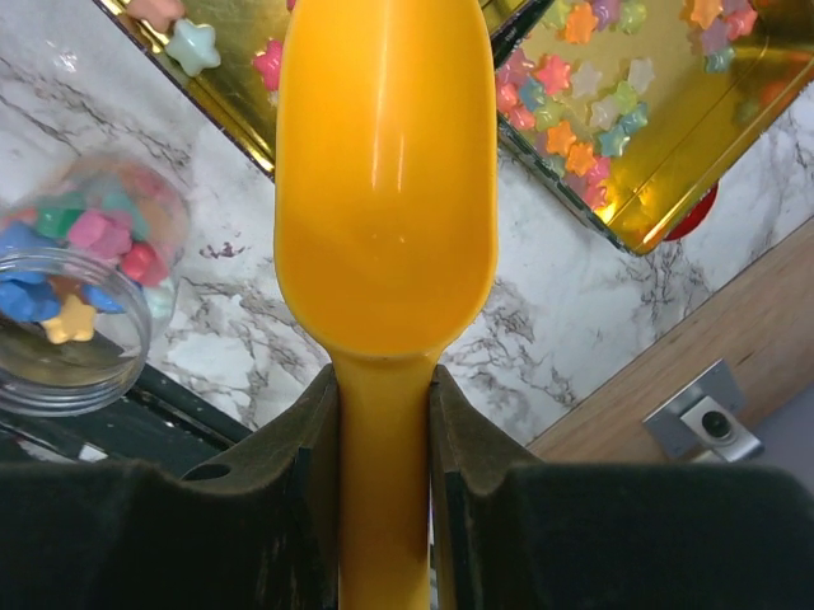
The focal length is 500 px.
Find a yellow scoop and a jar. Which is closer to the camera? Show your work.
Yellow scoop: pixel (386, 235), depth: about 13.5 cm
Jar: pixel (92, 247), depth: about 19.0 cm
Depths: 13.5 < 19.0
Answer: yellow scoop
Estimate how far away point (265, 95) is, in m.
0.261
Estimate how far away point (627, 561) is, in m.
0.030
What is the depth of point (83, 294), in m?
0.222
